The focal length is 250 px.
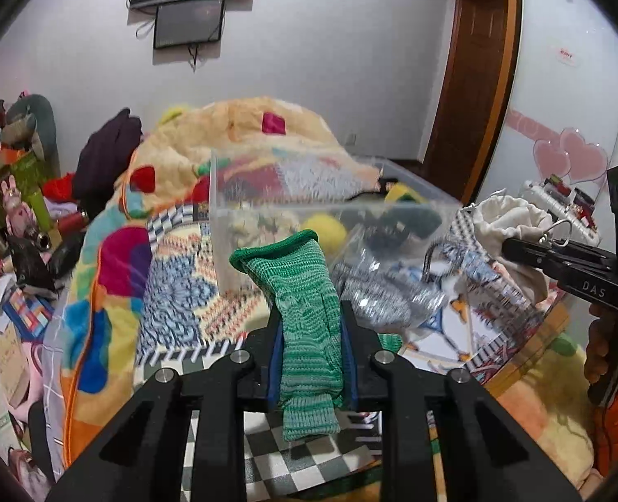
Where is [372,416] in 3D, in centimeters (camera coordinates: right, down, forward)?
(3.8, 10.1, 12.6)

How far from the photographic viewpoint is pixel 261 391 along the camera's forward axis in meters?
0.07

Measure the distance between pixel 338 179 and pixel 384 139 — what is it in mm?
1882

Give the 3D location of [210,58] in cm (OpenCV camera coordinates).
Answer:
(-59.2, -113.5, 109.3)

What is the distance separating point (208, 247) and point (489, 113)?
2163 mm

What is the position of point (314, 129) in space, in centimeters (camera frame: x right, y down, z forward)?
(2.0, -44.8, 85.7)

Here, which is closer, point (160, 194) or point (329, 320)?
point (329, 320)

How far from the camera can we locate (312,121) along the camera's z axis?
867 mm

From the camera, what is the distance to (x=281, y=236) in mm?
187

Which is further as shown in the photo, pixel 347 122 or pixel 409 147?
pixel 409 147

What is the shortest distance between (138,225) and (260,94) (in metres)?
1.35

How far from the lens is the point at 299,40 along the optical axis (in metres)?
1.20

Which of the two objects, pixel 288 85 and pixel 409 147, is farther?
pixel 409 147

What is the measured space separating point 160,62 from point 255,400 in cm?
168.3

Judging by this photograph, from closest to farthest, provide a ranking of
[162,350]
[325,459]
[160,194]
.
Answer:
[325,459], [162,350], [160,194]

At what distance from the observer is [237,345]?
0.534 ft

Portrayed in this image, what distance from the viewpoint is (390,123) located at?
1899mm

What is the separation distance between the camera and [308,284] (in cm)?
12.4

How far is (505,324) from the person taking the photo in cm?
19.2

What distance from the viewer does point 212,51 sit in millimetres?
1061

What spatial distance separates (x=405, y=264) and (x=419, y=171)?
2311 mm

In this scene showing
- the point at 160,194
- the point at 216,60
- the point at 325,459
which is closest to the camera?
the point at 325,459
